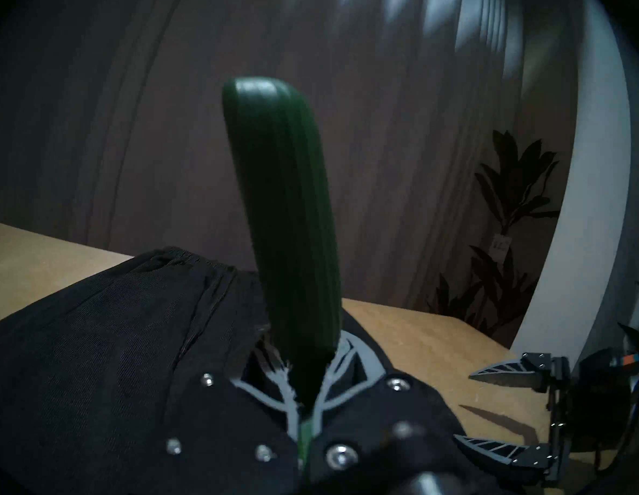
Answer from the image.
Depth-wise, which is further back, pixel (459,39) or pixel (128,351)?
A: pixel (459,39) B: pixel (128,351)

A

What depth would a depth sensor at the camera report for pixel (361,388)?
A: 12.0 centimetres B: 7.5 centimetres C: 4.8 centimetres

B

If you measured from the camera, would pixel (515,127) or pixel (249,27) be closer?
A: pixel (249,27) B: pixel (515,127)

A

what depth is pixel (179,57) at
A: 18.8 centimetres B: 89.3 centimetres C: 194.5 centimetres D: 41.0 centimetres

B

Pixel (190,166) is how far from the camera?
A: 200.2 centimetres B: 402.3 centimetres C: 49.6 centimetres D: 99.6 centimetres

D

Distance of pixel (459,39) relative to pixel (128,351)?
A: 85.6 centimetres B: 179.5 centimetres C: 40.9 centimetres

B

